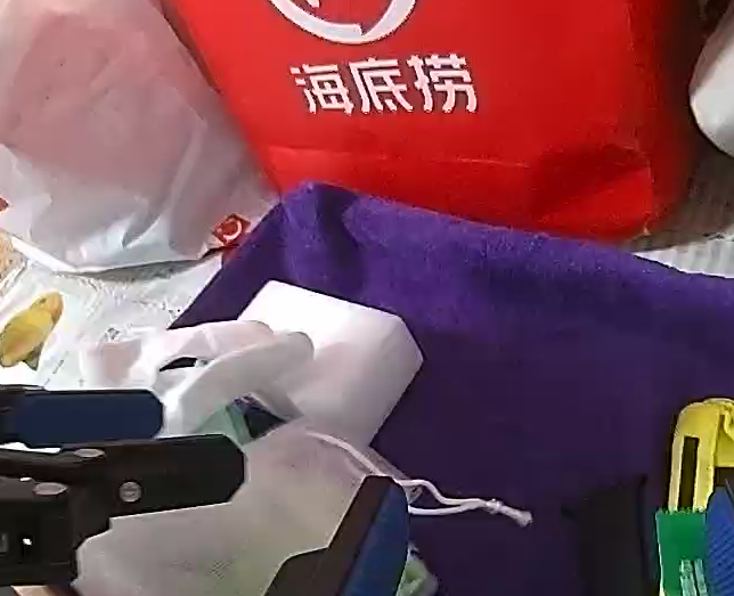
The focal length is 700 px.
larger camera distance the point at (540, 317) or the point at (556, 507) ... The point at (540, 317).
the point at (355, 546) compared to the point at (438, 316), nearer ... The point at (355, 546).
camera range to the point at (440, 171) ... 31.5 cm.
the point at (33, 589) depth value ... 21.6 cm.
